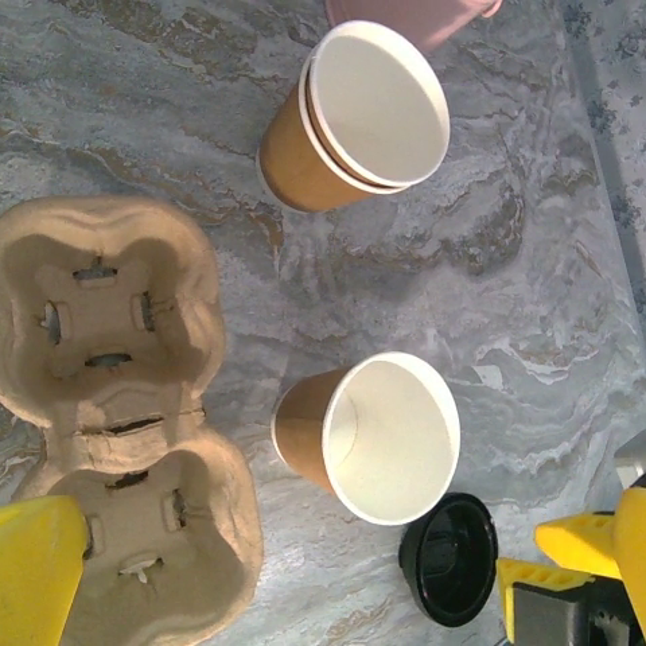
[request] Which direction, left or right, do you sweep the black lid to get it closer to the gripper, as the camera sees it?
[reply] Left.
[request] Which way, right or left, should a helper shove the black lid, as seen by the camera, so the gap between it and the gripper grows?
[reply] Right.
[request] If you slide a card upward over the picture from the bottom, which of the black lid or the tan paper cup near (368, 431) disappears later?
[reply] The tan paper cup.
